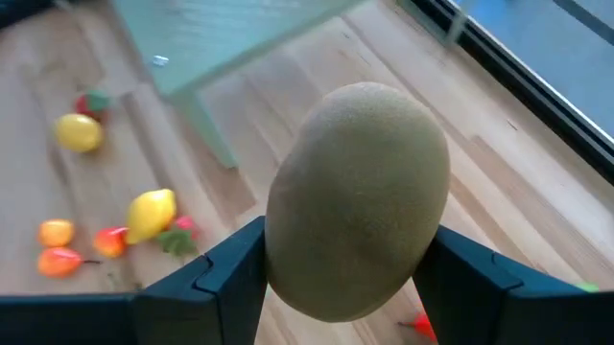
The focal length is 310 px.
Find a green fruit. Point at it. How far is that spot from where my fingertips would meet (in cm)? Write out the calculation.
Where the fingertips would meet: pixel (343, 225), depth ≈ 10.9 cm
Green fruit: pixel (359, 195), depth ≈ 7.6 cm
Forward = object depth − fingertip depth = 7.6 − 10.9 = -3.3 cm
Right of the fingertips ≈ 0.1 cm
Down from the fingertips ≈ -1.3 cm
Total distance = √(forward² + right² + down²) = √((-3.3)² + 0.1² + (-1.3)²) = 3.5 cm
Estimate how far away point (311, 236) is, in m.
0.08
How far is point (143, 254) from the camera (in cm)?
32.9
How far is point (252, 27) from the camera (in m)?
0.23
